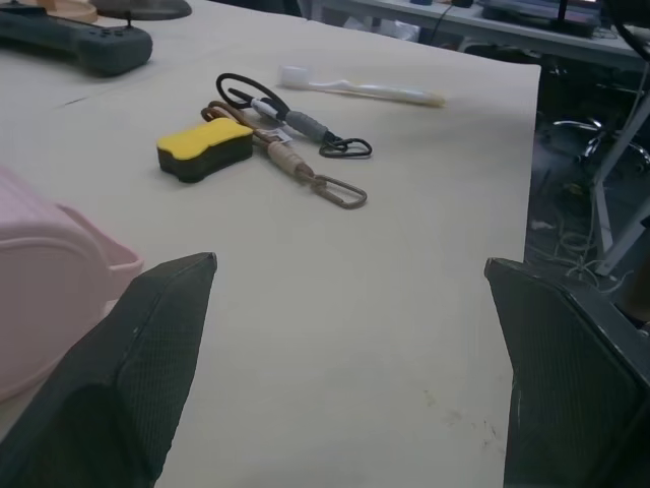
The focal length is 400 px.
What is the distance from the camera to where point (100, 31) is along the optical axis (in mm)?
371

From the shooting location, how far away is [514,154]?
352mm

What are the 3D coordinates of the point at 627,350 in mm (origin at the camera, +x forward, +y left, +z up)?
(60, -46, -16)

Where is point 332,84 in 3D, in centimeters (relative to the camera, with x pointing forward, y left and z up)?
(42.4, -0.8, 17.1)

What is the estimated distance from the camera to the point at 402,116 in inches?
15.42

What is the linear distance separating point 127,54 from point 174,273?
15.35 inches

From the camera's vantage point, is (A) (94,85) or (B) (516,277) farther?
(A) (94,85)

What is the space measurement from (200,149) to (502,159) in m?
0.25

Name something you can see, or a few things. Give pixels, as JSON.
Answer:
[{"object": "mug", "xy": [42, 305]}]

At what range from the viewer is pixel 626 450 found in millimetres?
57

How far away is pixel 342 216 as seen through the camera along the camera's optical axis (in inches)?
9.87

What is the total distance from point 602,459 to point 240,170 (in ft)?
0.83

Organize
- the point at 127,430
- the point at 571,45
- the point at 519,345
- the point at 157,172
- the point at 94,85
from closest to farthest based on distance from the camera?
1. the point at 127,430
2. the point at 519,345
3. the point at 157,172
4. the point at 94,85
5. the point at 571,45

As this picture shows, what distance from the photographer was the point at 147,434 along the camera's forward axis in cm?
6.4

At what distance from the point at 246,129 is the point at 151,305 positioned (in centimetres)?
23.0

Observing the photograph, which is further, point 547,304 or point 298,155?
point 298,155

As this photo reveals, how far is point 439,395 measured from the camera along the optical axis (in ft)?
0.54

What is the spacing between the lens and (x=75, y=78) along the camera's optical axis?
371mm
